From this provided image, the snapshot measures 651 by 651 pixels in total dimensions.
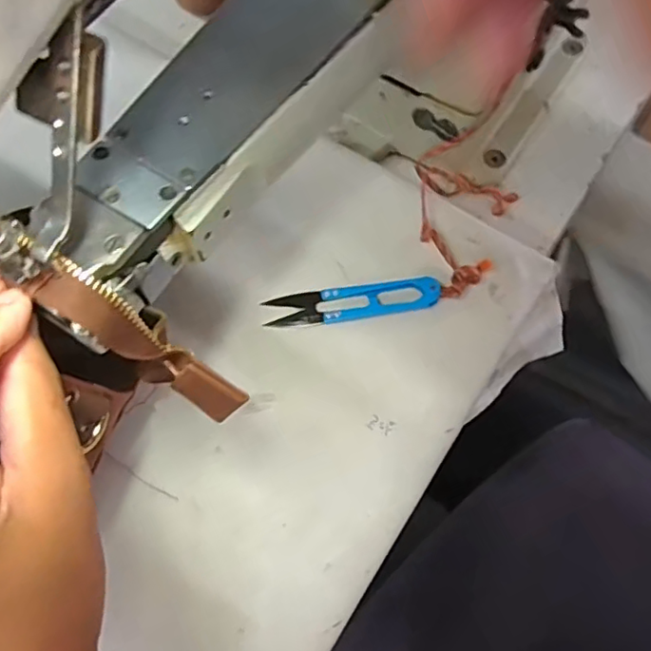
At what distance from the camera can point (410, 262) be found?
0.360 m

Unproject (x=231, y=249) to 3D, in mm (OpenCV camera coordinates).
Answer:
(-58, -47, 373)

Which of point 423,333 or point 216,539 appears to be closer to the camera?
point 216,539

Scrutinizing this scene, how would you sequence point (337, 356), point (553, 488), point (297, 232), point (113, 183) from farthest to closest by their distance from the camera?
point (553, 488), point (297, 232), point (337, 356), point (113, 183)

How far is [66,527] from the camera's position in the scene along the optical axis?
0.183 metres

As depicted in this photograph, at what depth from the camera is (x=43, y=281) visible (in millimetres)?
207

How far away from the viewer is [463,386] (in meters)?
0.329

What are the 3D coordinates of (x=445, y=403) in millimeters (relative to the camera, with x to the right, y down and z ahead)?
(67, 43, 325)

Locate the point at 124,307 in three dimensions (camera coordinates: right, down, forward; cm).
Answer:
(-7.3, -0.6, 21.8)

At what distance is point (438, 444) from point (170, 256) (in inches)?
6.83

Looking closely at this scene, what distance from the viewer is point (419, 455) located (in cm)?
31.7

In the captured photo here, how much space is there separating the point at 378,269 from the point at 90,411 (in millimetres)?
186

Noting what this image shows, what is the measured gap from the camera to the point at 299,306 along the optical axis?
0.353 metres

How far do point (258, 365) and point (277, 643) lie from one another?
0.479 feet

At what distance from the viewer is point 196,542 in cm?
30.8

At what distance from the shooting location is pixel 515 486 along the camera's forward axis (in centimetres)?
43.9

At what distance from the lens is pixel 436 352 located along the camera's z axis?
336mm

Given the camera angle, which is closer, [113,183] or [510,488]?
[113,183]

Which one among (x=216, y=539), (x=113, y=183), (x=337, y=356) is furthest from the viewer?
(x=337, y=356)

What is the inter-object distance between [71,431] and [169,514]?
0.132m

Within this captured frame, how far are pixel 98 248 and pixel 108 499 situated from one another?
0.160 meters

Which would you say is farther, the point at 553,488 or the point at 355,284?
the point at 553,488
